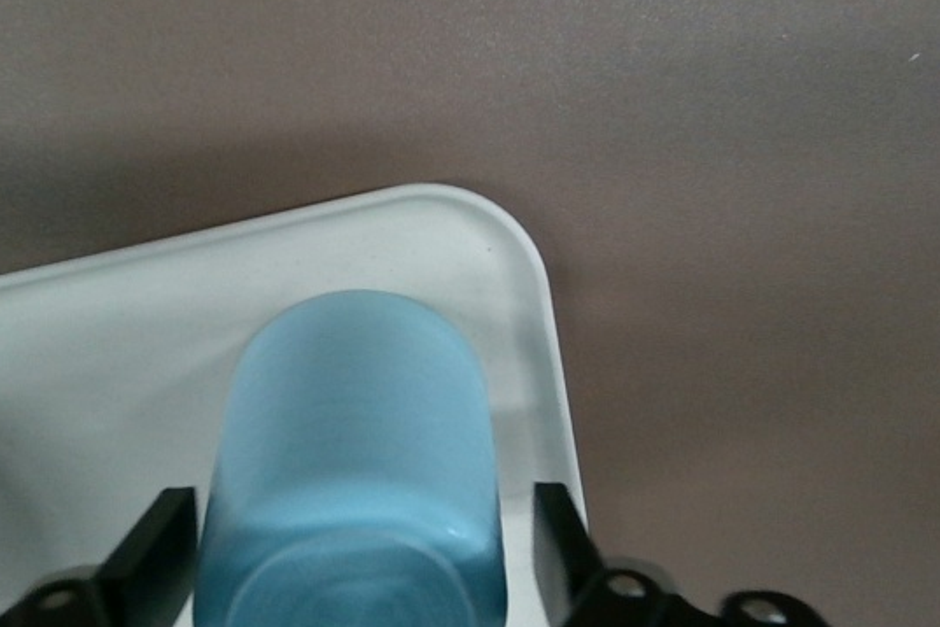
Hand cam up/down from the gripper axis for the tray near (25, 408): Up
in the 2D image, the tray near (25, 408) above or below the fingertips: Above
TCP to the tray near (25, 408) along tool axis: 2.8 cm
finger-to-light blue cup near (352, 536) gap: 5.6 cm
